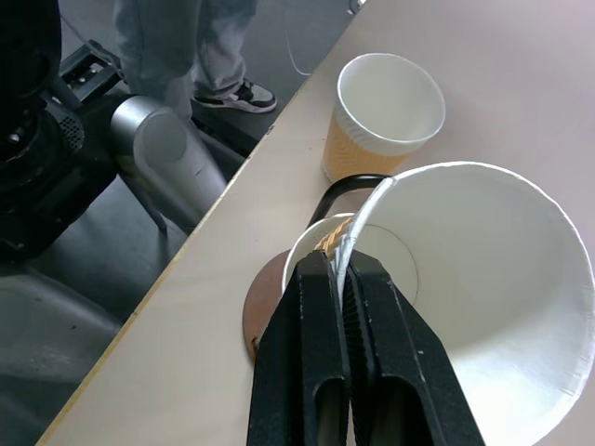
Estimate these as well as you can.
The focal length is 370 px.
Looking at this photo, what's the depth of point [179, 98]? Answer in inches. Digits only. 39.3
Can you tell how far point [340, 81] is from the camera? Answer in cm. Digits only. 23.0
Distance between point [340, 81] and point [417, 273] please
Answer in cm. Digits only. 13.6
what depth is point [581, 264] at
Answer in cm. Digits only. 10.1
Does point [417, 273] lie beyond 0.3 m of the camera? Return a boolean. false
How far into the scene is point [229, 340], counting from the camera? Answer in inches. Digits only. 9.5
